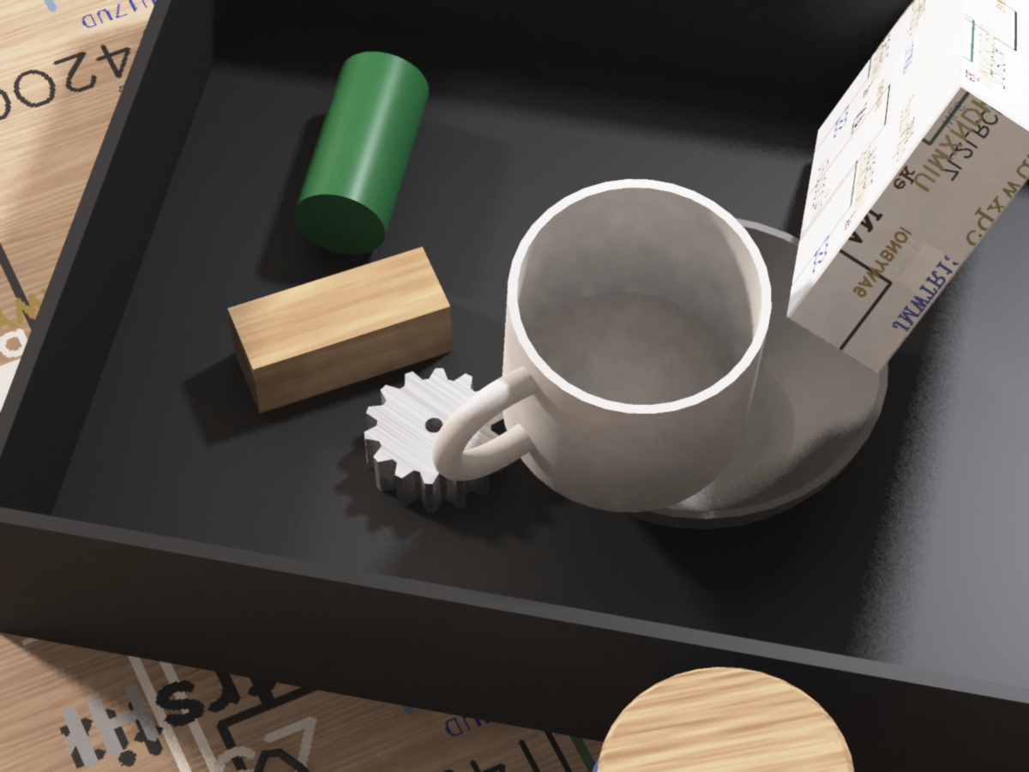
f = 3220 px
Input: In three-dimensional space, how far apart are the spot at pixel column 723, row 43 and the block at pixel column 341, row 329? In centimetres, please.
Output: approximately 20 cm
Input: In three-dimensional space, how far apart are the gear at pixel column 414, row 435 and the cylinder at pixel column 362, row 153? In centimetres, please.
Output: approximately 12 cm
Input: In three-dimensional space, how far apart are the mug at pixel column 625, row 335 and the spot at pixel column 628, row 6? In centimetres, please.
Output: approximately 17 cm
